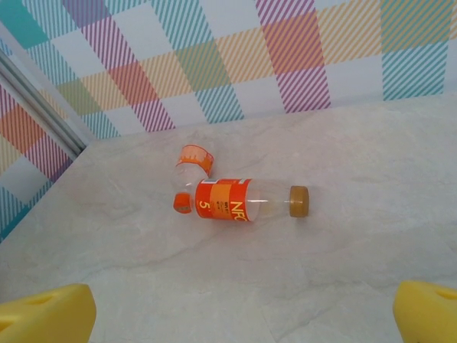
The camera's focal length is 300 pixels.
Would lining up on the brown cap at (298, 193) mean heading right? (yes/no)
yes
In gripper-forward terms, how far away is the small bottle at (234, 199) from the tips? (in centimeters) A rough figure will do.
27 centimeters
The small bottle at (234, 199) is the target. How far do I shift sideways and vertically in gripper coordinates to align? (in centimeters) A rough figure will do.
left by 1 centimeter and down by 12 centimeters
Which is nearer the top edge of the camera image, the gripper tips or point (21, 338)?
the gripper tips
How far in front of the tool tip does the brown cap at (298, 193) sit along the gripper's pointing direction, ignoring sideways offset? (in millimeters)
275 millimeters
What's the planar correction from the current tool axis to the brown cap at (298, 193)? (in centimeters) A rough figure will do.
right by 8 centimeters, down by 11 centimeters
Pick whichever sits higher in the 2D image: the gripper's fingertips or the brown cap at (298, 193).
the brown cap at (298, 193)
